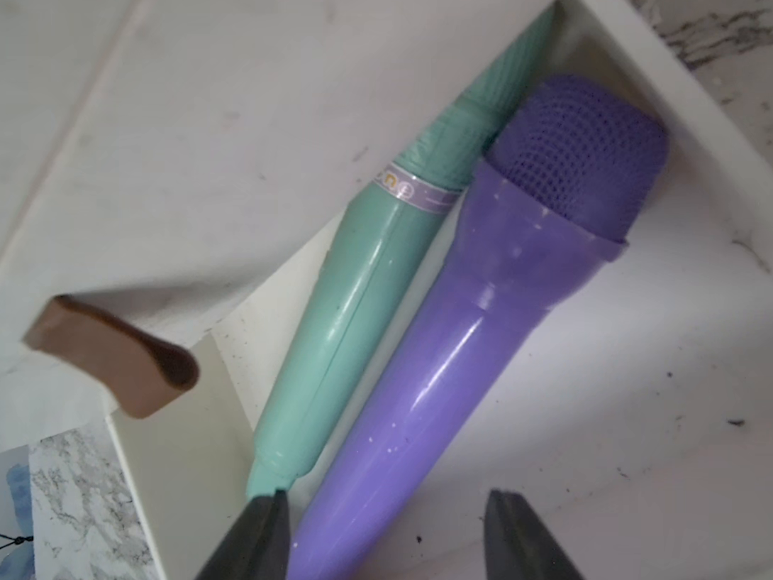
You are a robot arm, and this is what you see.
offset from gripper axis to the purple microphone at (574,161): Right by 5.3 cm, up by 5.2 cm
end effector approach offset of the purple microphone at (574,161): 6.3 cm
